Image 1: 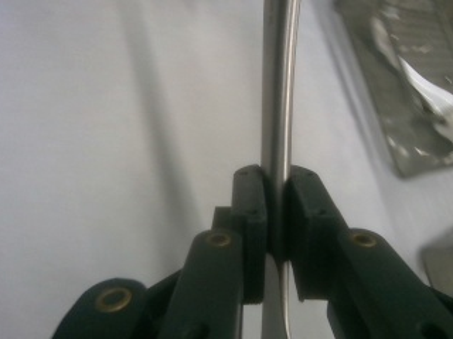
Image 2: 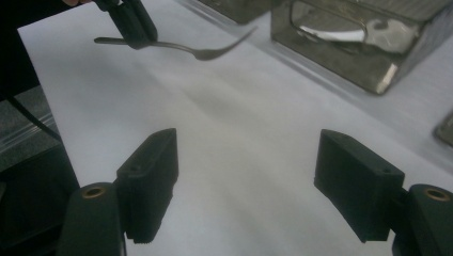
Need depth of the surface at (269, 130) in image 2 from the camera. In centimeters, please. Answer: 21.4 centimetres
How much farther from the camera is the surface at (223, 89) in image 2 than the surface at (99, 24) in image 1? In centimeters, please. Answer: 10.8 centimetres
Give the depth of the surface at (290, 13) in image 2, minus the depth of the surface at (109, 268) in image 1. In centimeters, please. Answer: 12.4 centimetres
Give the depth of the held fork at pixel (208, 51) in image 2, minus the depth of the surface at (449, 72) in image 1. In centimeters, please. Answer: 12.8 centimetres
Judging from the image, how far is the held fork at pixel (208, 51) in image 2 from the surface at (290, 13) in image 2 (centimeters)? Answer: 10.6 centimetres
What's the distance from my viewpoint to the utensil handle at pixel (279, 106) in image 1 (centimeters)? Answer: 8.0 centimetres
